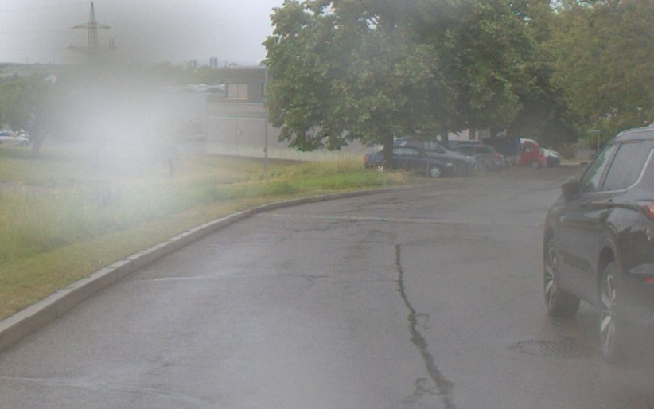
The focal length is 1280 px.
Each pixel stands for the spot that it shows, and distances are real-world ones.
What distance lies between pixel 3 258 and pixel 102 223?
5.22m

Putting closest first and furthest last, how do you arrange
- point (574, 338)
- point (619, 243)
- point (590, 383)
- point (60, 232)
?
point (590, 383) < point (619, 243) < point (574, 338) < point (60, 232)

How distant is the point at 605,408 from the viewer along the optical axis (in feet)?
26.1

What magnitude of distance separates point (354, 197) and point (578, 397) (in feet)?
87.5

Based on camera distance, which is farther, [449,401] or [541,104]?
[541,104]

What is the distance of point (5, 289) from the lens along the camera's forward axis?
1215cm

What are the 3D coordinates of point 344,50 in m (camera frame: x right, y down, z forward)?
(0.67, -5.50, 47.93)

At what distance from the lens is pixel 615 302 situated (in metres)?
9.84

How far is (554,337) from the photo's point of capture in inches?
432

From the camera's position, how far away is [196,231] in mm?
21189

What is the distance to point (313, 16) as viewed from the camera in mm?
49903

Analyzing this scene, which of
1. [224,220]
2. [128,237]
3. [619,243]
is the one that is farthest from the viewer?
[224,220]

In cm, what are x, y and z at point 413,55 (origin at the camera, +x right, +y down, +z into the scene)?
(319, -528, 4762)

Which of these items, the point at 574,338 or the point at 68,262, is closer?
the point at 574,338

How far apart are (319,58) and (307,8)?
75.0 inches

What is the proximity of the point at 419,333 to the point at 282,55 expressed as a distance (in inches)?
1527

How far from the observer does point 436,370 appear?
30.3 feet

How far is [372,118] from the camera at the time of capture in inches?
1815

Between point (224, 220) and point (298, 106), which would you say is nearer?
point (224, 220)

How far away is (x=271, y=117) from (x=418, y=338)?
3829 centimetres

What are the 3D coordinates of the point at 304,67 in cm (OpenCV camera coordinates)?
(-86, -489, 4778)

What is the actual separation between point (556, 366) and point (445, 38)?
132 ft

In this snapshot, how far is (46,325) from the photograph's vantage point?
10.9 meters
